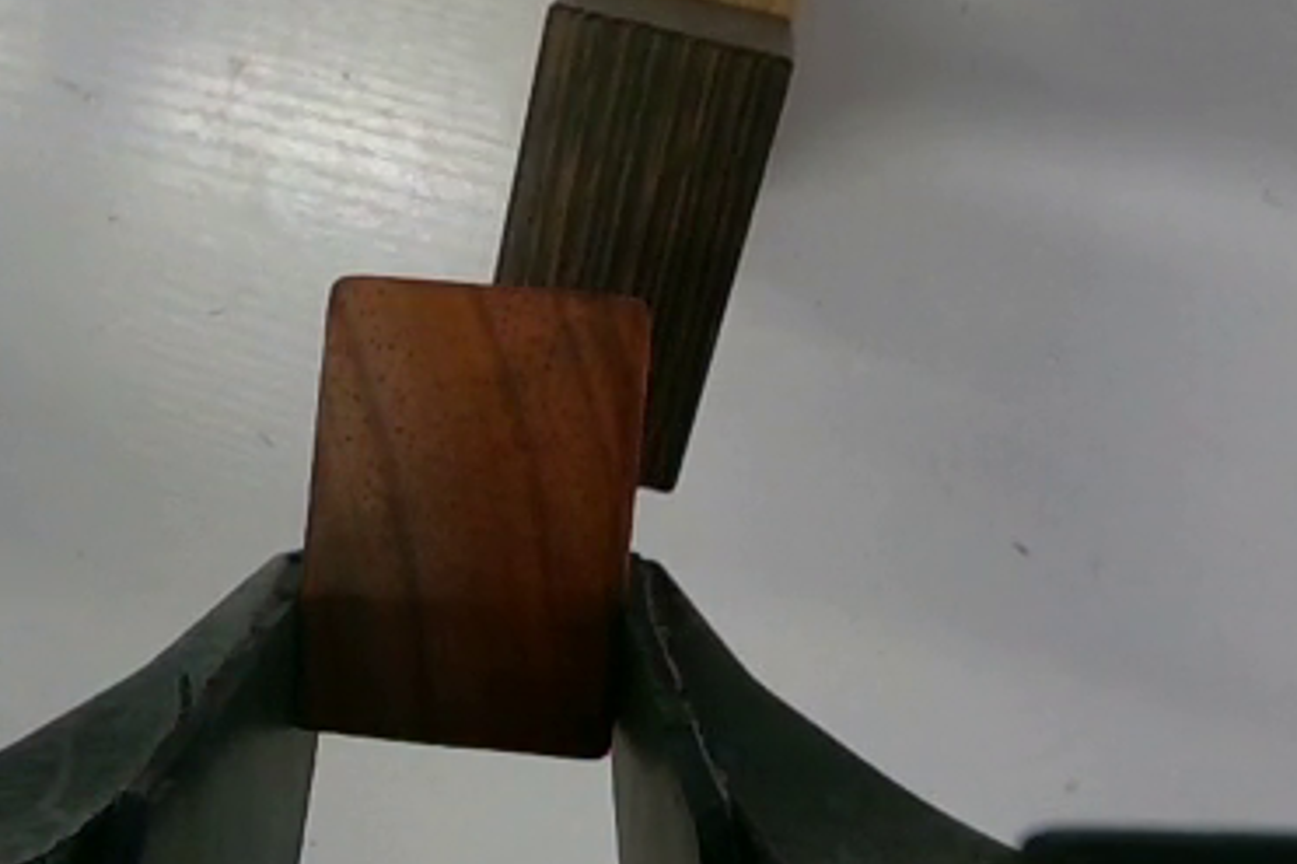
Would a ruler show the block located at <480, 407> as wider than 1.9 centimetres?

Yes.

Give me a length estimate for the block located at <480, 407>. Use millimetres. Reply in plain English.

The object referred to as the block located at <480, 407> is roughly 43 millimetres long.

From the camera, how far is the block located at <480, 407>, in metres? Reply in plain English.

The block located at <480, 407> is at a depth of 0.127 metres.

